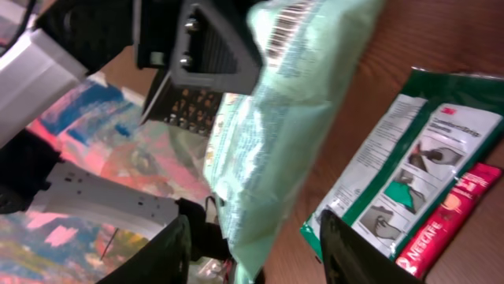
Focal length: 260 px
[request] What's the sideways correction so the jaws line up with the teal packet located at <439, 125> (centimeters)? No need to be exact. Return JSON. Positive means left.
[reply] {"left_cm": -22}
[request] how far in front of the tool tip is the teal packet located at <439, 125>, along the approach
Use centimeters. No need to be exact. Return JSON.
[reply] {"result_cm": 21}
